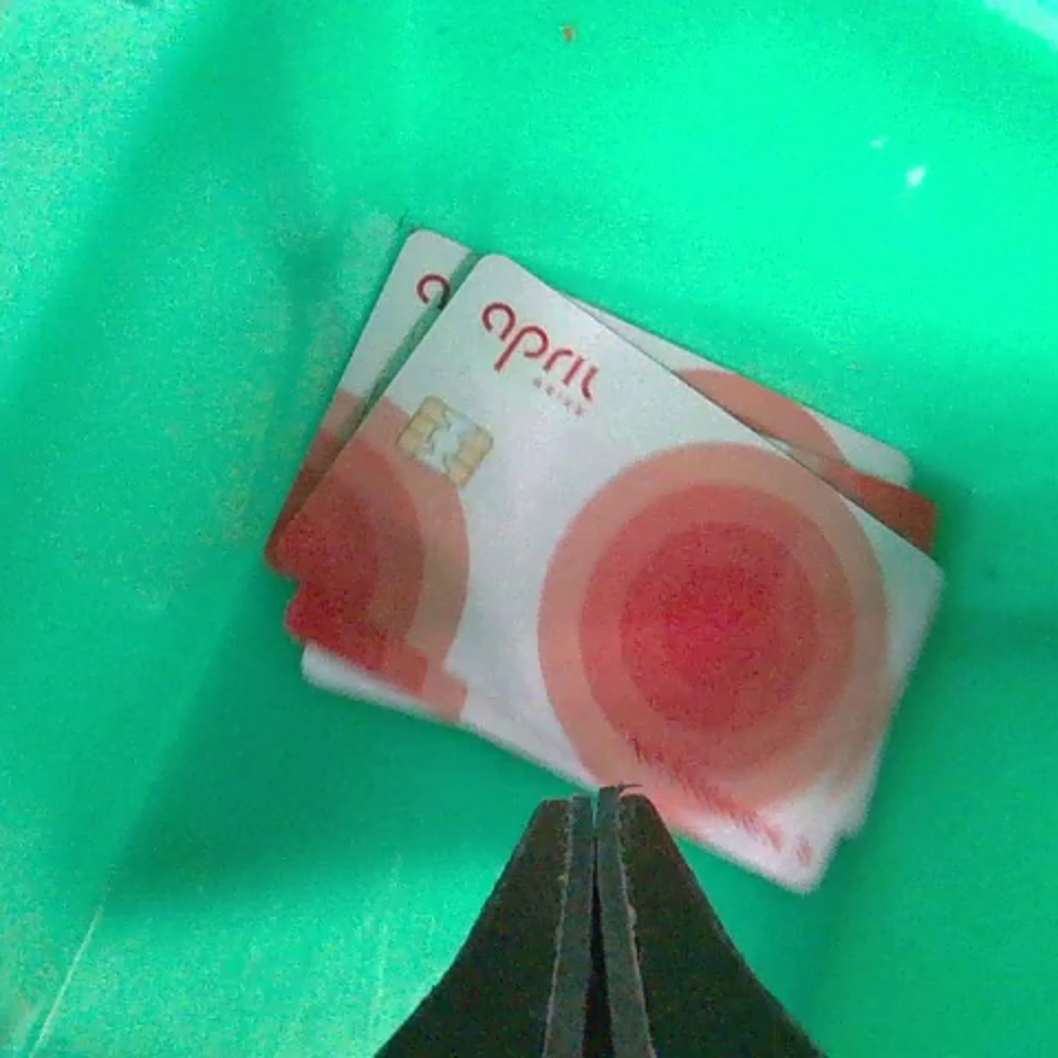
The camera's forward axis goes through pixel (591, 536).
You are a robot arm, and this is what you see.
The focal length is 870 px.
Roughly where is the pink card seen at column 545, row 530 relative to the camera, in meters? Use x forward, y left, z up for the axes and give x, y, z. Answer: (0.122, 0.006, 0.001)
